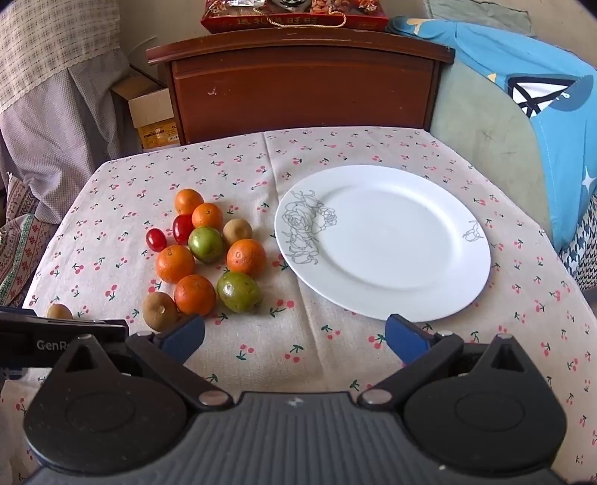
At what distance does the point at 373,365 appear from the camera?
0.165 metres

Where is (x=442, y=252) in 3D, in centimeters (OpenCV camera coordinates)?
(13.4, 0.2, 22.8)

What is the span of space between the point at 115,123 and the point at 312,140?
0.428 meters

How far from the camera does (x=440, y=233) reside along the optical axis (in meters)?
0.244

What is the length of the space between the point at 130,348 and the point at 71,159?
1.871 ft

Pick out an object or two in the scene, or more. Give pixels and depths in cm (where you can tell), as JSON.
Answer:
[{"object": "plate", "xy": [384, 242], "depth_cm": 23.8}, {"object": "dark wooden cabinet", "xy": [302, 83], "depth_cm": 37.5}, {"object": "blue cushion", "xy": [540, 104]}]

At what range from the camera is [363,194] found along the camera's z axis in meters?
0.285

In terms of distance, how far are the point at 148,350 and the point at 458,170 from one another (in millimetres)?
416

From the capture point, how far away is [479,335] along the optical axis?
0.171 m

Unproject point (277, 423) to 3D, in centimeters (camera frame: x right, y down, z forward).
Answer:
(-0.4, 3.5, 4.9)

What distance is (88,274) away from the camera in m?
0.221

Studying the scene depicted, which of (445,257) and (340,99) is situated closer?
(445,257)

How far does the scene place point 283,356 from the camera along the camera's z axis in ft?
0.566

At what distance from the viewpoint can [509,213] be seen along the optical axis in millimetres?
261

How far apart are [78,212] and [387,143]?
1.492 ft

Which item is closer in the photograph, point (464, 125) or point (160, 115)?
point (464, 125)

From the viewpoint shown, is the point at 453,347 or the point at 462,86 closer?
the point at 453,347

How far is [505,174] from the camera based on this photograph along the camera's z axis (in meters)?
0.282
